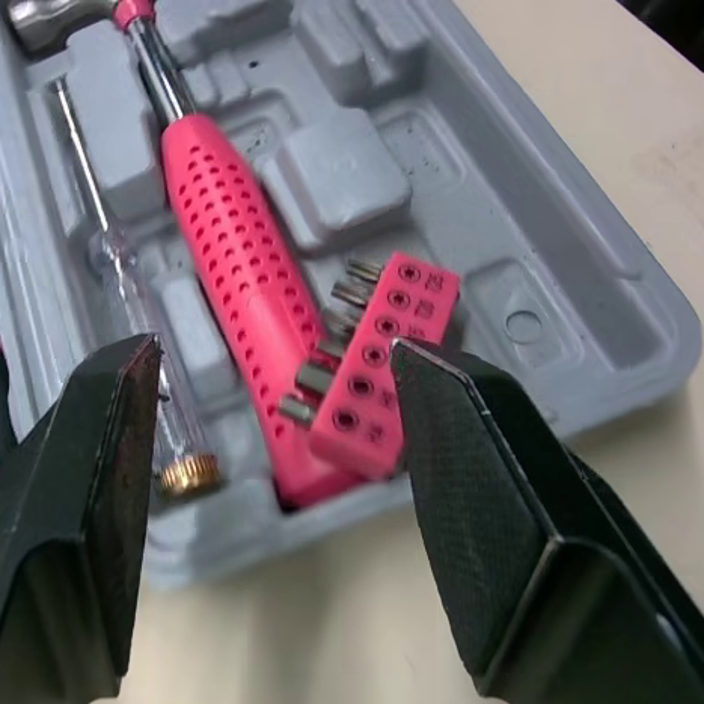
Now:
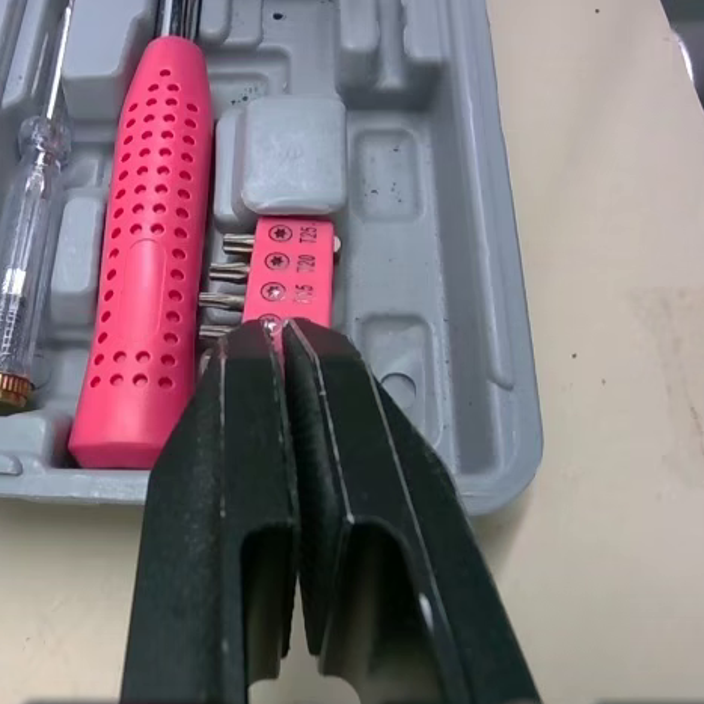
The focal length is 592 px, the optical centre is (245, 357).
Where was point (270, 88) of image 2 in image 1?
[276, 124]
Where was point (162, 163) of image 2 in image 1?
[235, 224]
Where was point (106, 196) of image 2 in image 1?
[195, 273]
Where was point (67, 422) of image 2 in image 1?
[270, 476]
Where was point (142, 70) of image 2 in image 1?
[171, 155]
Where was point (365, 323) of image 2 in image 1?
[466, 282]
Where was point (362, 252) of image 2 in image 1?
[429, 226]
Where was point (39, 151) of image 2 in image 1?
[114, 260]
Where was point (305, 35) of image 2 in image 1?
[285, 70]
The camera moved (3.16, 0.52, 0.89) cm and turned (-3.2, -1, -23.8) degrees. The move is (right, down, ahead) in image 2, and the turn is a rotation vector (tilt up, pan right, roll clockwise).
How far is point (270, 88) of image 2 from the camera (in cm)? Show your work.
In image 1: (276, 124)
Lens distortion: small
Corrected for the turn = (276, 124) rotated by (3.2, 1, 23.8) degrees = (388, 121)
Shift in x = 388 − 270 = 118 px
Pixels from centre = 388 − 245 = 143 px
Depth = (focal length × move right − pixels from centre × move ahead) / shift = (592 × 3.16 − 143 × 0.89) / 118 = (1870.72 − 127.27) / 118 = 1743.45 / 118 = 14.8 cm
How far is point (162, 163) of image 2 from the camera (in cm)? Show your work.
In image 1: (235, 224)
Lens distortion: small
Corrected for the turn = (235, 224) rotated by (3.2, 1, 23.8) degrees = (307, 199)
Shift in x = 307 − 162 = 145 px
Pixels from centre = 307 − 245 = 62 px
Depth = (focal length × move right − pixels from centre × move ahead) / shift = (592 × 3.16 − 62 × 0.89) / 145 = (1870.72 − 55.18) / 145 = 1815.54 / 145 = 12.5 cm
